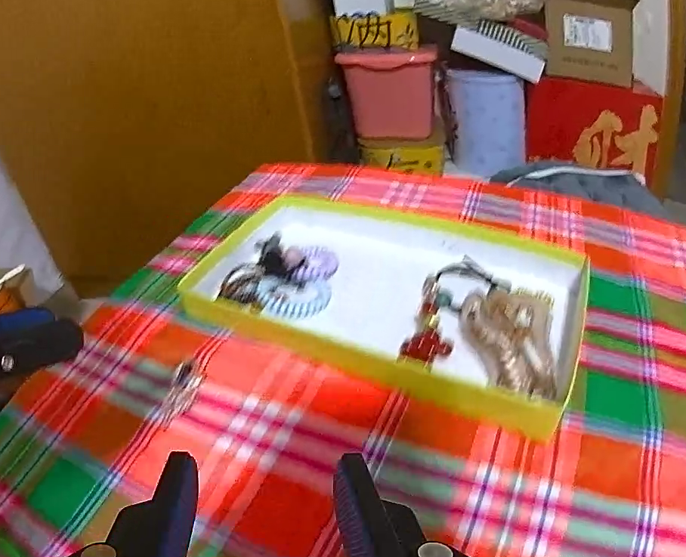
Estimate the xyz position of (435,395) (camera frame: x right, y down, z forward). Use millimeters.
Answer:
(56, 67, 264)

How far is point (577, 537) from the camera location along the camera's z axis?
19.1 cm

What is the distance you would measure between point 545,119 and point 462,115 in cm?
22.6

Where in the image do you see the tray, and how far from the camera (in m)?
(417, 378), 0.260 m

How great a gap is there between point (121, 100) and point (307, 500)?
0.876 m

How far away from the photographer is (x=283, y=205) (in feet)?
1.430

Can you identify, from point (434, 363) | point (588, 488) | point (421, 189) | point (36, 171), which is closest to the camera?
point (588, 488)

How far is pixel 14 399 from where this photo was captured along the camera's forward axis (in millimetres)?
295

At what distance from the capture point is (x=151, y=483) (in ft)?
0.775

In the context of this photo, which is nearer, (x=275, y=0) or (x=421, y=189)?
(x=421, y=189)

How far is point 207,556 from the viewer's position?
200 millimetres

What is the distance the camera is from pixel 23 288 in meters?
0.846

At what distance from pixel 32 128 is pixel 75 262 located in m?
0.427

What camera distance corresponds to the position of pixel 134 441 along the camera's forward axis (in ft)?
0.858

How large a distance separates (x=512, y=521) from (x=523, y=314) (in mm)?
117

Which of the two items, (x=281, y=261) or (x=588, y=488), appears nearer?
(x=588, y=488)

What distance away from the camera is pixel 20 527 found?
8.12 inches

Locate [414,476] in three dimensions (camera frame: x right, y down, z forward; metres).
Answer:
(0.041, 0.104, 0.232)
